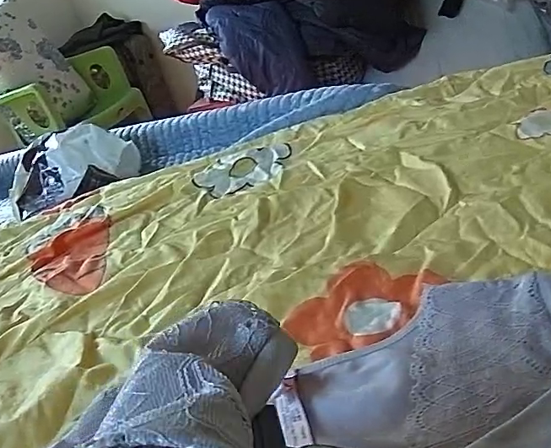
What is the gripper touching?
No gripper can be clearly seen, so it's not plain that it is touching anything.
Say the depth of the surface at (403, 446). A rough figure will do. Reply in plain English.
About 10 inches.
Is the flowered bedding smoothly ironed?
No, it's wrinkled.
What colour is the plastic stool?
Lime green
